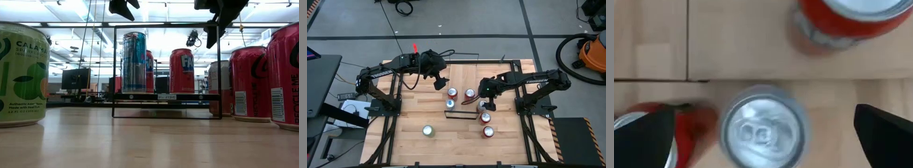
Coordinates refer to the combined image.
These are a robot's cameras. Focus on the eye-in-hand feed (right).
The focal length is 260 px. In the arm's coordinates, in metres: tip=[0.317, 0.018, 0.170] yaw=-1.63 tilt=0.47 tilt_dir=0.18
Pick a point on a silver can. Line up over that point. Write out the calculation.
Silver can: pixel (764, 129)
Where the gripper would land: (770, 107)
Error right in the image: about -0.004 m
Error up in the image: about -0.014 m
Image right, in the arm's axes = (cos(yaw), sin(yaw)) = (cos(-1.63), sin(-1.63)) = (-0.059, -0.998)
Image up, in the arm's axes = (-sin(yaw), cos(yaw)) = (0.998, -0.059)
Move = error right * image right + error up * image up = -0.004 * (-0.059, -0.998) + (-0.014) * (0.998, -0.059) = (-0.014, 0.005) m
Goal = tip + move = (0.317, 0.018) + (-0.014, 0.005) = (0.303, 0.023) m
Length of the move = sqrt((-0.014)^2 + 0.005^2) = 0.015 m
Lined up already (within 0.02 m)? 0.015 < 0.02, so yes
